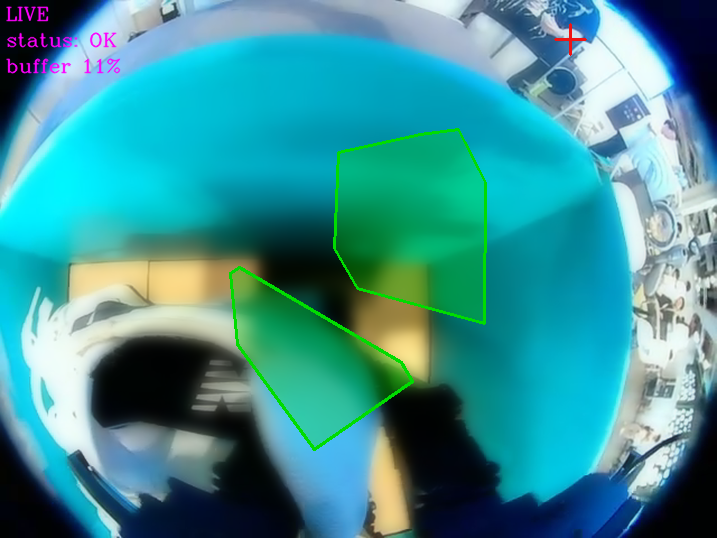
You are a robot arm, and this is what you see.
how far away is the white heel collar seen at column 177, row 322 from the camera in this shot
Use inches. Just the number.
2.4
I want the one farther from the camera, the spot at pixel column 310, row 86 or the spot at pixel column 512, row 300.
spot at pixel column 512, row 300
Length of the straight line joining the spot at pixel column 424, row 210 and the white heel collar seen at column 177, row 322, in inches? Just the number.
3.6
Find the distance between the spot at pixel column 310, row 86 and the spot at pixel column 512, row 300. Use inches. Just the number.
4.1
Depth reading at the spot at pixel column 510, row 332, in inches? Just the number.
3.4
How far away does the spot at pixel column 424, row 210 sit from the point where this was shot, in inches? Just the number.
3.0
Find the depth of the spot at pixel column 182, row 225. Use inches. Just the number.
3.1
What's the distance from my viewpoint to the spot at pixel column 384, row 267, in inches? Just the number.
6.4
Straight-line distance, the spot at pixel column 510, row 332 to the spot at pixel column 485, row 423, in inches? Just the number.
2.1
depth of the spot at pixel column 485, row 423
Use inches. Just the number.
3.6
